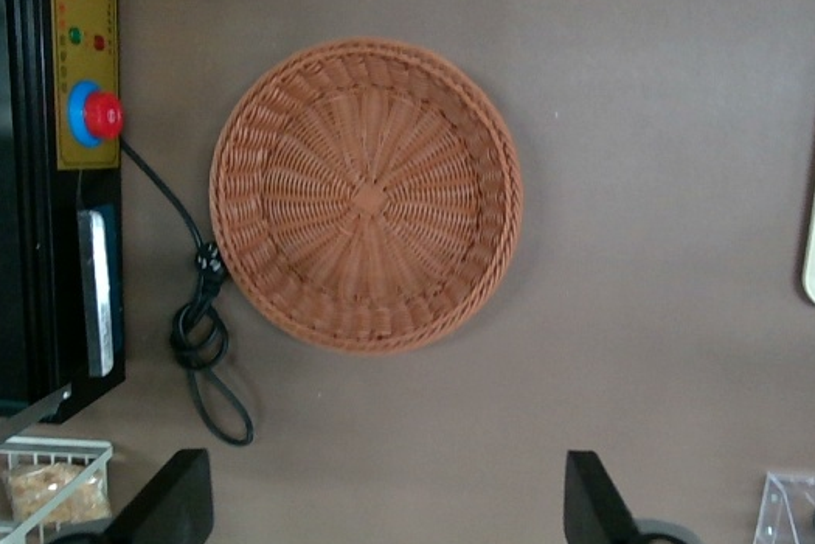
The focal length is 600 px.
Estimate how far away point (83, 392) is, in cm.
56.0
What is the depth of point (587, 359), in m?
0.64
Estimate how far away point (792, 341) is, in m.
0.63
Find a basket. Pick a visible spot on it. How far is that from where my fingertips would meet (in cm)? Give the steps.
Where the fingertips would meet: at (392, 460), depth ≈ 16.3 cm
Basket: at (365, 185), depth ≈ 59.7 cm
Forward = object depth - fingertip depth = 59.7 - 16.3 = 43.4 cm
Right of the fingertips ≈ -5.9 cm
Down from the fingertips ≈ -13.3 cm
Total distance = sqrt(forward^2 + right^2 + down^2) = sqrt(43.4^2 + (-5.9)^2 + (-13.3)^2) = 45.8 cm
